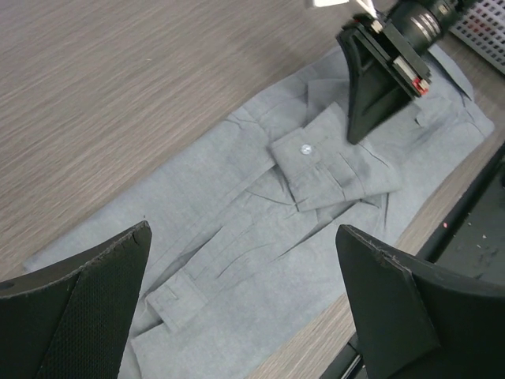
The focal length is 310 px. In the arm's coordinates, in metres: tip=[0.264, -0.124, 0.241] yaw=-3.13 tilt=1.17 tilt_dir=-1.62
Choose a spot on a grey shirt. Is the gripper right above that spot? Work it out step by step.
Grey shirt: pixel (260, 260)
Where the gripper would land: (219, 260)
Gap right in the image ≈ 0.049 m
Gap up in the image ≈ 0.000 m
Image right, in the arm's axes = (cos(yaw), sin(yaw)) = (cos(-3.13), sin(-3.13)) = (-1.000, -0.012)
Image up, in the arm's axes = (-sin(yaw), cos(yaw)) = (0.012, -1.000)
Move = gap right * image right + gap up * image up = 0.049 * (-1.000, -0.012) + 0.000 * (0.012, -1.000) = (-0.049, -0.001) m
New position = tip + move = (0.264, -0.124) + (-0.049, -0.001) = (0.215, -0.125) m
Length of the move = sqrt((-0.049)^2 + (-0.001)^2) = 0.049 m
Lined up (within 0.02 m)? 0.049 >= 0.02, so no
